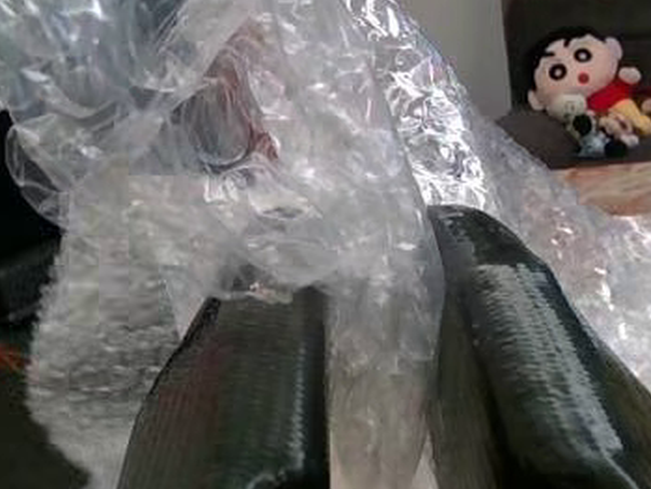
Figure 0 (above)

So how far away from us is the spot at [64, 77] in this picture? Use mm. The spot at [64, 77] sits about 96 millimetres away.
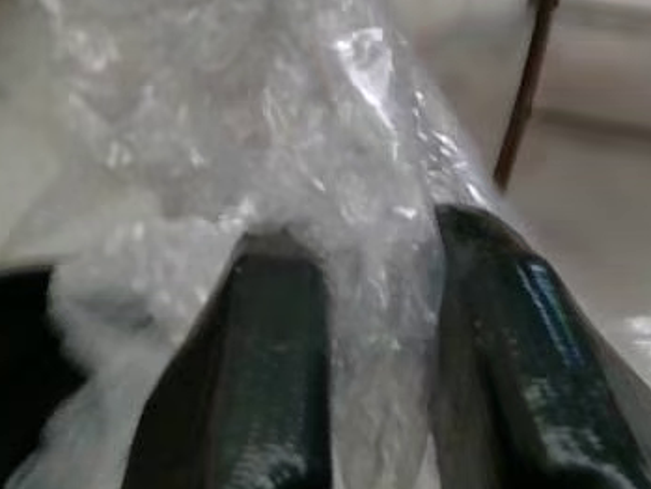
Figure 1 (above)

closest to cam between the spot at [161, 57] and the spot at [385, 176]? That would be the spot at [385, 176].
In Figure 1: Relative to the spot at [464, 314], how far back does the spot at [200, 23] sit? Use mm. Roughly 40 millimetres.
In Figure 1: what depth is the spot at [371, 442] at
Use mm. Close to 95 millimetres.
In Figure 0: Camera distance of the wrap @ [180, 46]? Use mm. Roughly 92 millimetres.
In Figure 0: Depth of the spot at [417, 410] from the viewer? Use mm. I'd estimate 90 millimetres.
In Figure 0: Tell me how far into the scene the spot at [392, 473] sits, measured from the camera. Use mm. It's roughly 94 millimetres from the lens.
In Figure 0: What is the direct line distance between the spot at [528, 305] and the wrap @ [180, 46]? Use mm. ~52 millimetres
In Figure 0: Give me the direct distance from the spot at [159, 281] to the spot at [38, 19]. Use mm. They're about 37 millimetres apart.
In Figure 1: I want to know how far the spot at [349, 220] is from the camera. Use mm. 89 millimetres, roughly.
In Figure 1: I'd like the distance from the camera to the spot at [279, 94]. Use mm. Around 105 millimetres.
